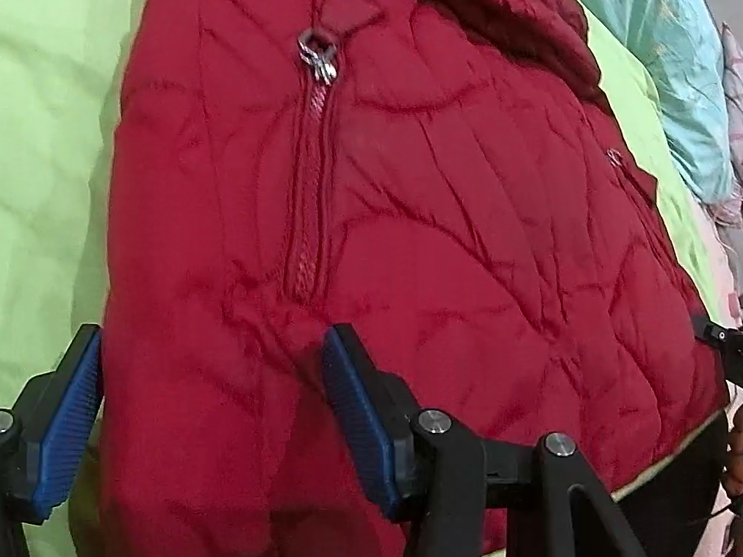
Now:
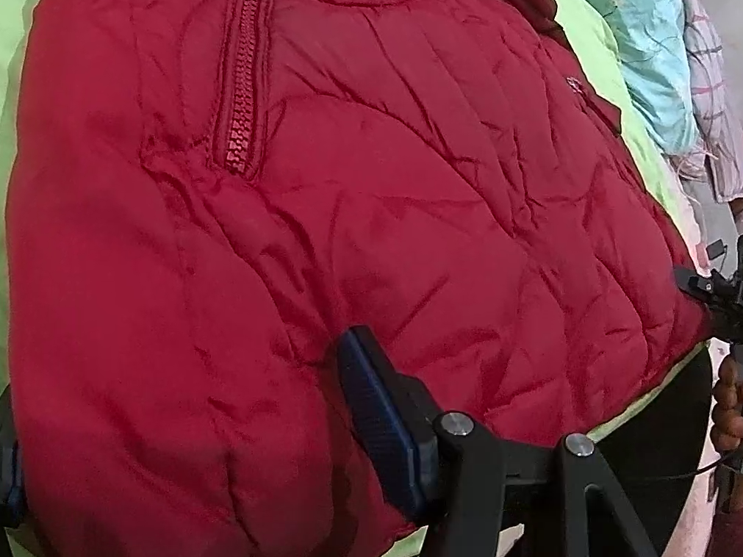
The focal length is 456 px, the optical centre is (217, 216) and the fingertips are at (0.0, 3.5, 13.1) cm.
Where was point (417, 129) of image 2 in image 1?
[460, 239]
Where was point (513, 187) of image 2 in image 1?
[546, 282]
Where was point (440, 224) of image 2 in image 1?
[476, 332]
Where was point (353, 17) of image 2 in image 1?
[409, 124]
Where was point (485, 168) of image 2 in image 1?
[520, 271]
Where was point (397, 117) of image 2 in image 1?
[444, 229]
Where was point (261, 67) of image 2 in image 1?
[326, 189]
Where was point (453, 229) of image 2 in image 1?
[487, 336]
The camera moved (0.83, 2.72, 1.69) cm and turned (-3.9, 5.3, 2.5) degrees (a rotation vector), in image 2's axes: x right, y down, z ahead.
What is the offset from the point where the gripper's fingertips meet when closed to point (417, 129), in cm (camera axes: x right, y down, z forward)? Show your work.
Match in image 1: (460, 239)
Lens distortion: too large to triangulate
Depth by eye ≈ 16.2 cm
Right of the camera ≈ 7.7 cm
Down from the camera ≈ -3.4 cm
Offset = (right, down, depth) - fingertips = (7.7, -3.4, 16.2) - (0.0, 3.5, 13.1) = (7.7, -6.9, 3.1) cm
Would closing now pinch that exact spot? no
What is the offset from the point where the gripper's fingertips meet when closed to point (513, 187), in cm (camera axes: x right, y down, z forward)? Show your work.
Match in image 1: (546, 282)
Lens distortion: too large to triangulate
Depth by eye ≈ 18.6 cm
Right of the camera ≈ 14.3 cm
Down from the camera ≈ -1.4 cm
Offset = (right, down, depth) - fingertips = (14.3, -1.4, 18.6) - (0.0, 3.5, 13.1) = (14.3, -4.9, 5.5) cm
Would closing now pinch that exact spot? no
